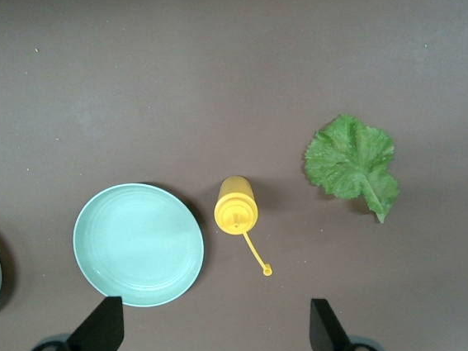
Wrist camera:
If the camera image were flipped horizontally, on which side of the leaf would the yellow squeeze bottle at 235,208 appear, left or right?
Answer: right
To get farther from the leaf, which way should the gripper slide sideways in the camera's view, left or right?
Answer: left
